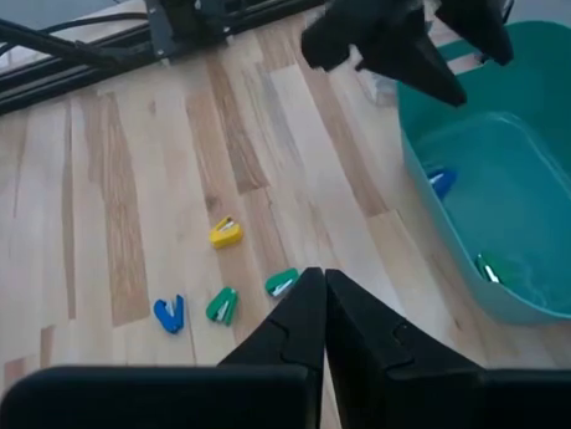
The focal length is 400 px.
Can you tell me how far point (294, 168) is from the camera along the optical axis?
0.507 metres

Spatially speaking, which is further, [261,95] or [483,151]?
[261,95]

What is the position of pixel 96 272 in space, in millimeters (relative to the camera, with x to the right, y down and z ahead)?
(-230, 71, 487)

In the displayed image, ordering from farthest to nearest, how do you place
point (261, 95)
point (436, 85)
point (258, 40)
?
point (258, 40)
point (261, 95)
point (436, 85)

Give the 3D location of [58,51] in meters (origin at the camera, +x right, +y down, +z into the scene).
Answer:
(-0.332, -0.238, 0.586)

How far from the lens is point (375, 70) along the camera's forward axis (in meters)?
0.300

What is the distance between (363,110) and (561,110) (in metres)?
0.220

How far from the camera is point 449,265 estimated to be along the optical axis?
42.1cm

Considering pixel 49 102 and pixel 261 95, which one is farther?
pixel 49 102

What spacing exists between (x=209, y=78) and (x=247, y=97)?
0.253ft

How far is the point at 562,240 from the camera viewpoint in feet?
1.344

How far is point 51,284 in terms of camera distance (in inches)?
19.29

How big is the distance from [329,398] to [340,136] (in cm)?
30.9

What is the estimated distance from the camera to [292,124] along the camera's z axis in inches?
21.22

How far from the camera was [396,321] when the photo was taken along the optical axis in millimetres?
73

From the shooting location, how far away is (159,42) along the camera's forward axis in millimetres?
618

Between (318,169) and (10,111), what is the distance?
0.518 meters

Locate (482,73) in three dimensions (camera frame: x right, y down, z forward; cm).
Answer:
(21.4, -15.3, 43.6)

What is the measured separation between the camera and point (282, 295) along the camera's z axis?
1.437ft

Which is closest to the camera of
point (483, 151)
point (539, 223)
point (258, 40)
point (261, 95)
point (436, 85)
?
point (436, 85)

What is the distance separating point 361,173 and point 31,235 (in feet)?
1.430

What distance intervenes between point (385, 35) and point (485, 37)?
0.108m

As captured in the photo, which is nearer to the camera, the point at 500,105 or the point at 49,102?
the point at 500,105
